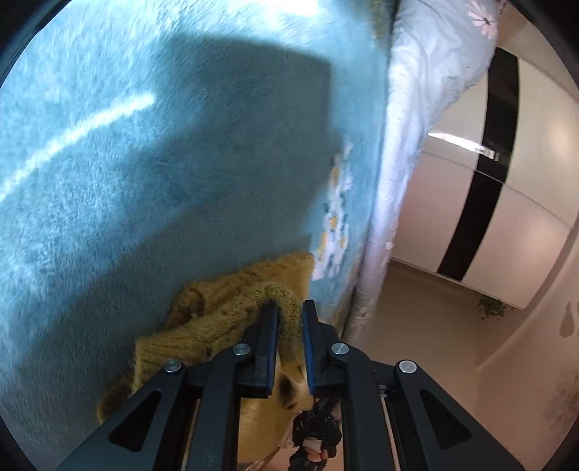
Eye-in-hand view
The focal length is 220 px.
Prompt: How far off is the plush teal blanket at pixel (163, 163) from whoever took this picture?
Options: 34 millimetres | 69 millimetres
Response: 69 millimetres

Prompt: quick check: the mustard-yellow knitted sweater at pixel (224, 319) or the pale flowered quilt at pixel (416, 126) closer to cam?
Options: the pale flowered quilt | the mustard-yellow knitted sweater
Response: the mustard-yellow knitted sweater

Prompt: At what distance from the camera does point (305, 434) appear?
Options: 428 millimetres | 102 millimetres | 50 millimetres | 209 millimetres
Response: 428 millimetres

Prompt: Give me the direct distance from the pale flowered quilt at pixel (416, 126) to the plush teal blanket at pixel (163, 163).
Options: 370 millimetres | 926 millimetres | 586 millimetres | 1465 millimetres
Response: 586 millimetres

